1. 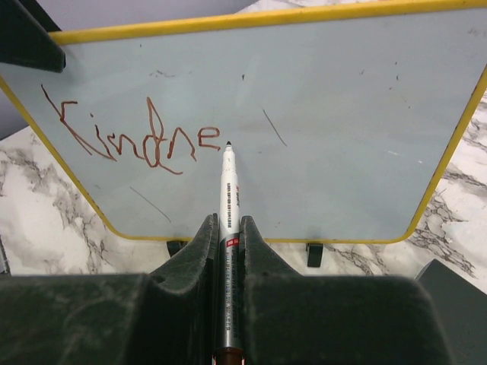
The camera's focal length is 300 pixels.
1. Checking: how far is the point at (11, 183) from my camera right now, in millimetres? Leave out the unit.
413
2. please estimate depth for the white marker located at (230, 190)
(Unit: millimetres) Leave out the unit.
154
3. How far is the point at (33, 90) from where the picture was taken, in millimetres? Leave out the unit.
197
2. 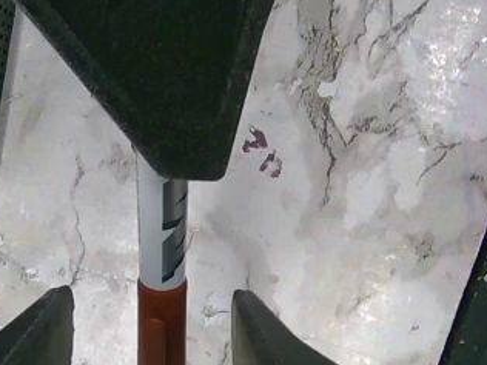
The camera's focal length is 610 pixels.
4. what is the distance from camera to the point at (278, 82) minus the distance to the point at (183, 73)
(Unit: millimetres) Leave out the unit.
143
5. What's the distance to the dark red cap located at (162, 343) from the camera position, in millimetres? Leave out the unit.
130
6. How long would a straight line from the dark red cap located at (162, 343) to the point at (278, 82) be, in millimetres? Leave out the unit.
135
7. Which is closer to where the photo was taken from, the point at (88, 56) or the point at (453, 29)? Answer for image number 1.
point at (453, 29)
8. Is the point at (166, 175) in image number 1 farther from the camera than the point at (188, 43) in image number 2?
yes
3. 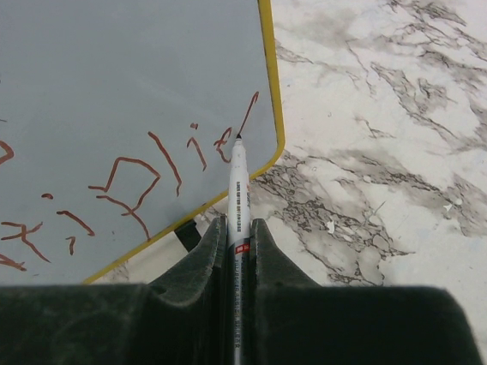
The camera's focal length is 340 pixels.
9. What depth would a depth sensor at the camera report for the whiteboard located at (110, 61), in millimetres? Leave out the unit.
123
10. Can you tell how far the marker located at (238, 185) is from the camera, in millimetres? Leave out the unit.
157
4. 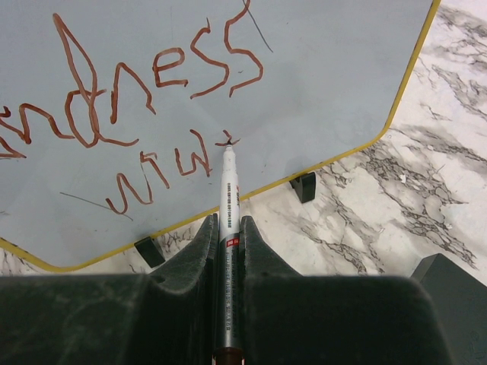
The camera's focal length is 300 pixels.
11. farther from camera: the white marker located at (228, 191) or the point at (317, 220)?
point at (317, 220)
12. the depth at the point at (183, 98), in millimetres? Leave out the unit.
158
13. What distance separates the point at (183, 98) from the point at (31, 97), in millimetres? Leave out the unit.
67
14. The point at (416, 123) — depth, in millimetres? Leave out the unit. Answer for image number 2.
238
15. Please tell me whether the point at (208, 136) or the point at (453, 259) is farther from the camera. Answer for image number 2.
point at (453, 259)
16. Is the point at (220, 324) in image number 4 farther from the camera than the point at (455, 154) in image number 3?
no
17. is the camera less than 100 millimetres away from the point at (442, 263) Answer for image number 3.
no
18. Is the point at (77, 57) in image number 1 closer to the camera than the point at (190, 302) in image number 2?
yes
